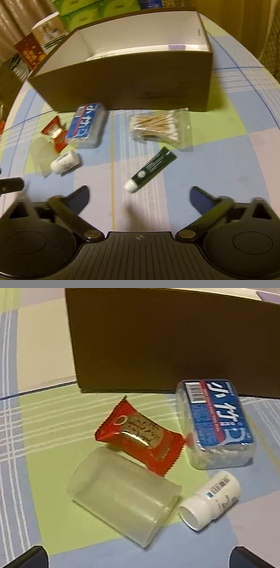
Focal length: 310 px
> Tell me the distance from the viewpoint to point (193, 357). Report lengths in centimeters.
27.7
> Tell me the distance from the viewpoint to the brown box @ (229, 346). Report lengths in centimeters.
26.5
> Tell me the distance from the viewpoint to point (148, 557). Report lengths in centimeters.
22.1
